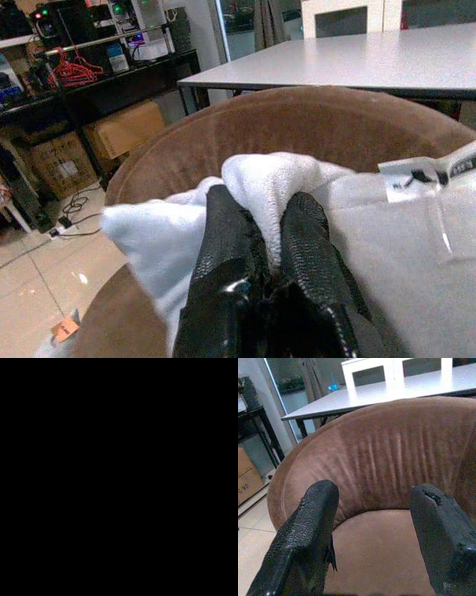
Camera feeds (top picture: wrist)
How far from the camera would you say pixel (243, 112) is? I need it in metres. 0.69
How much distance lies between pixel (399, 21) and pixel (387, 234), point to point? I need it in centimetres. 124
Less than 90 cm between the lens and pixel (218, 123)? Yep.
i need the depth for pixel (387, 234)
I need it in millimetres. 91
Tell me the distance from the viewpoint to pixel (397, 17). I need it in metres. 1.07
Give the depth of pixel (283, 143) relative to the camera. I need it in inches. 25
